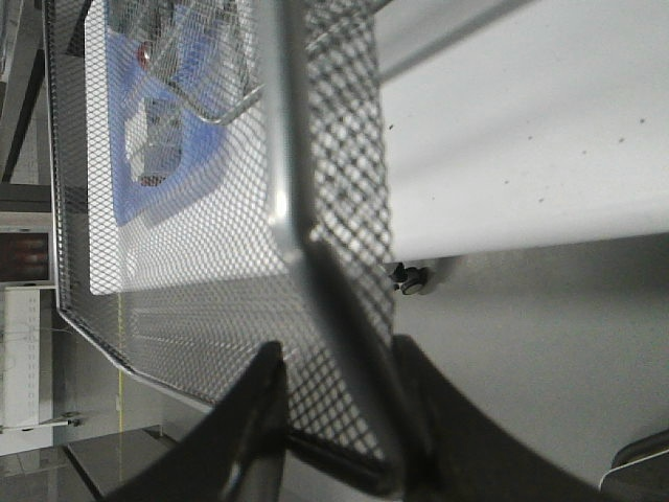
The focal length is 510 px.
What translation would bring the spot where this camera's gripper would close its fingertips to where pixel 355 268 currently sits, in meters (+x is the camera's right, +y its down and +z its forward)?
(0.002, -0.026, -0.015)

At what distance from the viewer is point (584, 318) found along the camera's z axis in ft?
3.063

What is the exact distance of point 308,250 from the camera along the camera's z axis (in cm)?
7.2

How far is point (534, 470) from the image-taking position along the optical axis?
0.065 m

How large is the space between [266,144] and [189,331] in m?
0.176

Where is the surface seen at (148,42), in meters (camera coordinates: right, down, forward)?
(-0.098, -0.106, 0.280)

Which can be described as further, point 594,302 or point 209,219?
point 594,302

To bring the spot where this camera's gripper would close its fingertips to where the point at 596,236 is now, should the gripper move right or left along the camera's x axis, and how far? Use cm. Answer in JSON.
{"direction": "right", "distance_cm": 8.6}

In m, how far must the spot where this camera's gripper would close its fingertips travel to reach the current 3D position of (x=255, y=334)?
0.081

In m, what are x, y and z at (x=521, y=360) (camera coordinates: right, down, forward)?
(0.379, 0.242, 1.034)

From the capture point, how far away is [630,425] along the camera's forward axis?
88.5 cm

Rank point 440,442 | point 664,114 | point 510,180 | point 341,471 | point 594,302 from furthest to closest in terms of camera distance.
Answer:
point 594,302, point 510,180, point 664,114, point 341,471, point 440,442

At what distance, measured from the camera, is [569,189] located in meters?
0.175

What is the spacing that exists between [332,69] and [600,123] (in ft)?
0.350

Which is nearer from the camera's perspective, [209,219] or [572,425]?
[209,219]

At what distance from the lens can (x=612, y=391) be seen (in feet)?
2.960

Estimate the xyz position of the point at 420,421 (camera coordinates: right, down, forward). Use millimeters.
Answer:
(14, 28, 79)

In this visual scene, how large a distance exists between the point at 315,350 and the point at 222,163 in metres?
0.137

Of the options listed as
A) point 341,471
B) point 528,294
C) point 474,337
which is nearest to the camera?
point 341,471

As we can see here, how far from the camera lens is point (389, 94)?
246 mm

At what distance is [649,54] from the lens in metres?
0.154

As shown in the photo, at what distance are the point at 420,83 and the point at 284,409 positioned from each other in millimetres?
171

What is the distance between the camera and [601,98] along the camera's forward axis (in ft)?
0.545

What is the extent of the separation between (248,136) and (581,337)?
35.51 inches

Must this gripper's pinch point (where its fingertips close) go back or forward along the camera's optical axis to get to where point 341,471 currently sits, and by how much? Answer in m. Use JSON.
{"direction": "back", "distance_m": 0.021}

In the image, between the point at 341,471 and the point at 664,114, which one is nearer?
the point at 341,471
